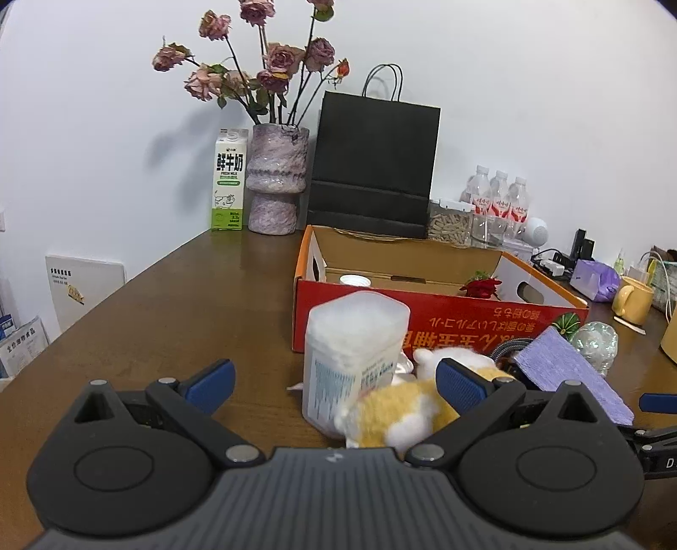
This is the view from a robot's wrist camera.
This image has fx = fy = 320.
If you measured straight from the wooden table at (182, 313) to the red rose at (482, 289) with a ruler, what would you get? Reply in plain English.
It comes to 39.4 cm.
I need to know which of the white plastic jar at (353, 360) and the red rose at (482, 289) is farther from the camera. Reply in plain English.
My answer is the red rose.
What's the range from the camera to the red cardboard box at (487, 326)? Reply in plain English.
27.0 cm.
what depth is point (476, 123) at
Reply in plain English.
Looks like 67.7 cm.
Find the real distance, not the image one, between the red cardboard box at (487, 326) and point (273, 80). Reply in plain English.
It's about 52.6 cm.
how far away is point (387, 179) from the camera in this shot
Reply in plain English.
That's 63.4 cm.
